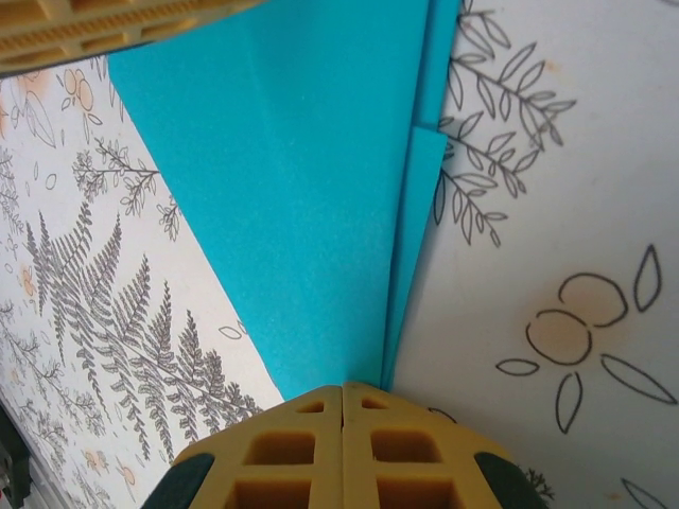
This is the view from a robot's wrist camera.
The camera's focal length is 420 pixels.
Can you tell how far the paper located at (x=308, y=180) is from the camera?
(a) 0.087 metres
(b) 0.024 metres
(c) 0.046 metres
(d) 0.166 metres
a

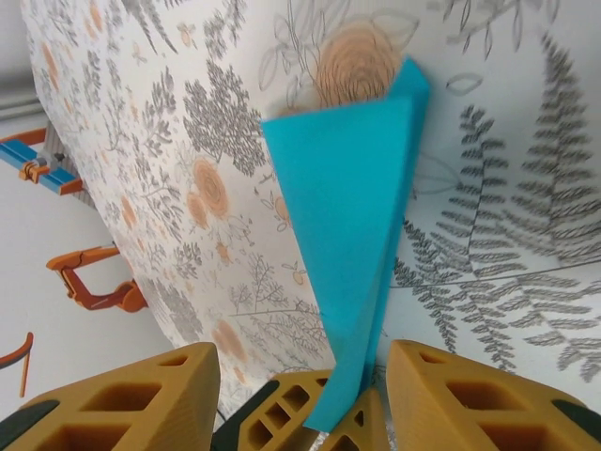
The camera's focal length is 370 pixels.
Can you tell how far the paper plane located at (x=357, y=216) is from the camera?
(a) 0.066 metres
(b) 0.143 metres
b

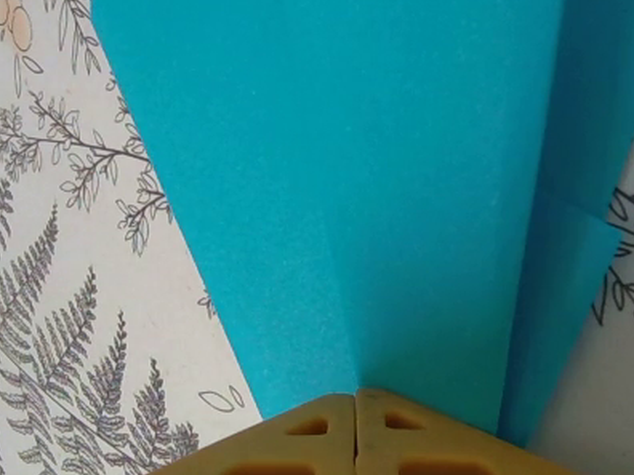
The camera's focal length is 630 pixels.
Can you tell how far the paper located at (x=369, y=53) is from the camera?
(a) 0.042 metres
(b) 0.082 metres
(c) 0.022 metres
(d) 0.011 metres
b

